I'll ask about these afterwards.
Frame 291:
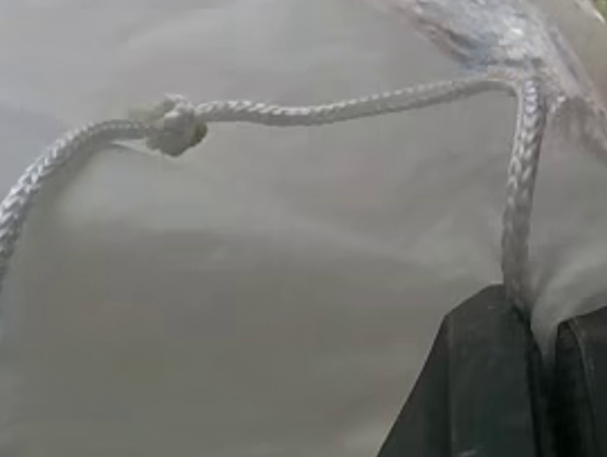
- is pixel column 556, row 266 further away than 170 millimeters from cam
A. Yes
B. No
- B
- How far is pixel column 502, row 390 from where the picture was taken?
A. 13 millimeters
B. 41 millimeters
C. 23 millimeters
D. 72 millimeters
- D
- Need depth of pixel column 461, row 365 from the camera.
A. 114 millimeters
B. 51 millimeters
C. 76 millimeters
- C
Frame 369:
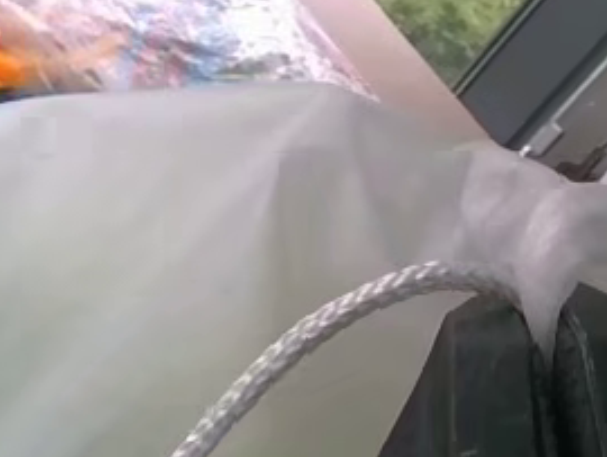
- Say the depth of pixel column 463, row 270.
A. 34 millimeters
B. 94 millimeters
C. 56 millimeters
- B
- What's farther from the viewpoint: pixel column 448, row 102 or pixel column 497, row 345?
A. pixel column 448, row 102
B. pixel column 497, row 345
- A
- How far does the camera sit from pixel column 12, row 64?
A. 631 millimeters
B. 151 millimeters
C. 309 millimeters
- C
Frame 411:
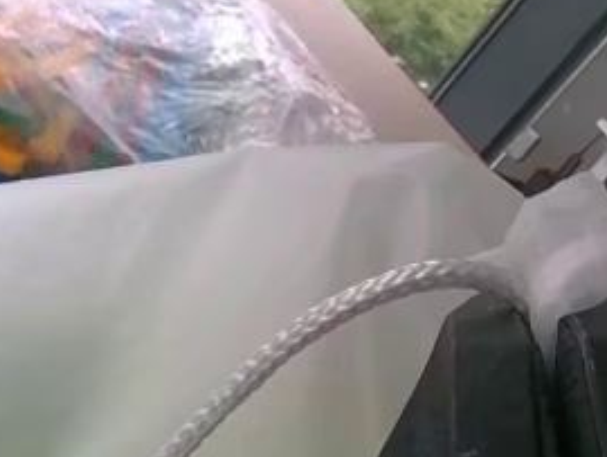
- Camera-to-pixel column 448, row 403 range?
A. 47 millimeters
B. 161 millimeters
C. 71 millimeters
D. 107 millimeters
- C
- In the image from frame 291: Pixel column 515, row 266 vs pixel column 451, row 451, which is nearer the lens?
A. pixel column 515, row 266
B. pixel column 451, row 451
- B
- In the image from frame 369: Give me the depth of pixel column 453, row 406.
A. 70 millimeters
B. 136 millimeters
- A
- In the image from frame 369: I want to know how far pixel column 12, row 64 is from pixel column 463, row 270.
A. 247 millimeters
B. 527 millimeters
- A
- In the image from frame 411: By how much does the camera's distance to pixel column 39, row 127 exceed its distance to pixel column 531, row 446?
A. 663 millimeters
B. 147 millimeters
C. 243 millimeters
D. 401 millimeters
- C
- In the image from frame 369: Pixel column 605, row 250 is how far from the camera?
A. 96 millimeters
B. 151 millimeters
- A
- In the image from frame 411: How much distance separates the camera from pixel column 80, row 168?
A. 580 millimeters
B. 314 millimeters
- B
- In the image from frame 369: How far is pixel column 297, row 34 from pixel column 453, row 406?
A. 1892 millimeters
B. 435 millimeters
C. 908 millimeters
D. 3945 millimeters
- B
